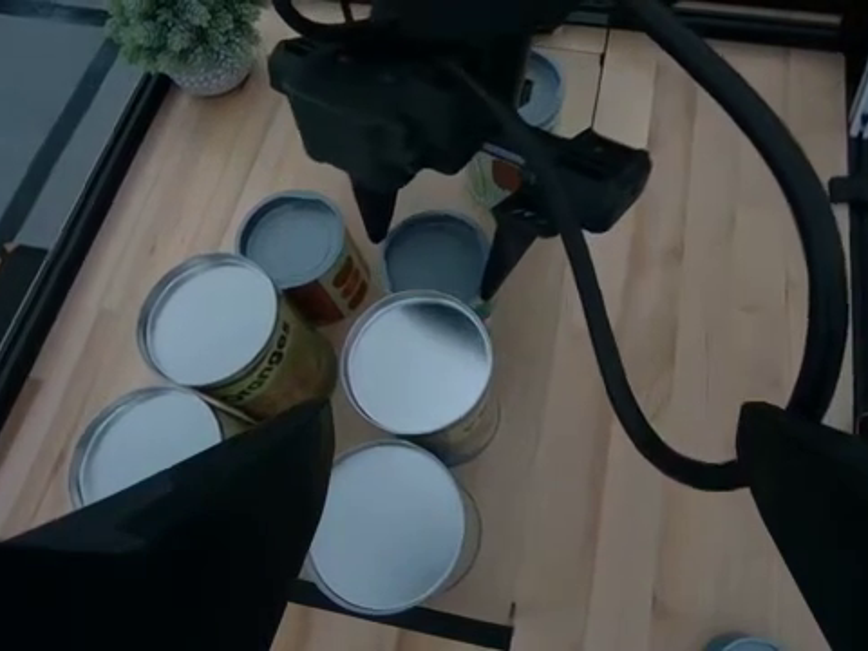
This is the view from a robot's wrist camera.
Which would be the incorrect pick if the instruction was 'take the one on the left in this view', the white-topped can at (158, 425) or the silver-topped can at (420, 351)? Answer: The silver-topped can.
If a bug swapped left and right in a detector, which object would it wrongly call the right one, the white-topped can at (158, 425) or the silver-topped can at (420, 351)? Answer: The white-topped can.
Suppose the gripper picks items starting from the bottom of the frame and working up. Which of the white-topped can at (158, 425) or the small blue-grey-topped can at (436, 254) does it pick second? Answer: The small blue-grey-topped can.
